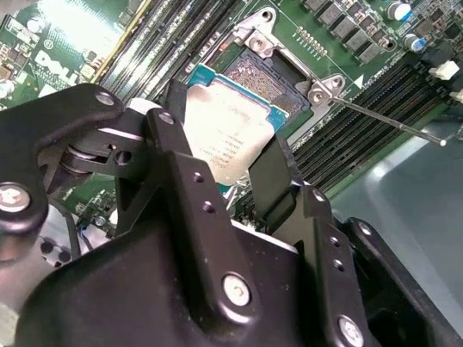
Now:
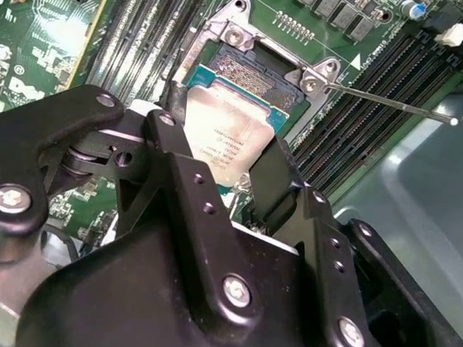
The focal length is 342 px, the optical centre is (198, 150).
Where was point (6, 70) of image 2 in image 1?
[35, 42]
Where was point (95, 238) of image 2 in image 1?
[92, 214]
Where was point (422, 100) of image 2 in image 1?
[410, 122]
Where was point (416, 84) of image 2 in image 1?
[407, 108]
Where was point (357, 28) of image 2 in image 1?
[365, 52]
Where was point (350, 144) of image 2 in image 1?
[342, 154]
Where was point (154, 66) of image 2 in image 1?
[179, 60]
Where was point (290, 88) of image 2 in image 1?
[298, 96]
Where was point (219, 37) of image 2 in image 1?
[244, 42]
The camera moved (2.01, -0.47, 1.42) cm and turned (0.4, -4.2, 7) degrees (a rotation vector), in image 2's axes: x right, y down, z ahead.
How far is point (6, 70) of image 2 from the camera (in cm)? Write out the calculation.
Same point in image 1: (35, 42)
Lens distortion: small
With the camera's turn undone = (35, 42) rotated by (-0.4, 4.2, -7) degrees = (54, 67)
Parallax in x = 54 − 6 = 48 px
Pixels from centre = 54 − 198 = -144 px
Depth = (focal length × move right − pixels from centre × move ahead) / parallax = (342 × 2.01 − (-144) × 1.42) / 48 = (687.42 − (-204.48)) / 48 = 891.9 / 48 = 18.6 cm
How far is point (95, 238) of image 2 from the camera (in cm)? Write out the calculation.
Same point in image 1: (92, 214)
Lens distortion: small
With the camera's turn undone = (92, 214) rotated by (-0.4, 4.2, -7) degrees = (127, 226)
Parallax in x = 127 − 95 = 32 px
Pixels from centre = 127 − 198 = -71 px
Depth = (focal length × move right − pixels from centre × move ahead) / parallax = (342 × 2.01 − (-71) × 1.42) / 32 = (687.42 − (-100.82)) / 32 = 788.24 / 32 = 24.6 cm
